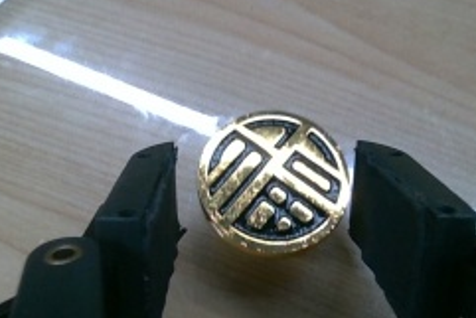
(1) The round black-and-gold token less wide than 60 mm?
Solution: Yes.
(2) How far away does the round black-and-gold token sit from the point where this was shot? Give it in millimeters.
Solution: 85
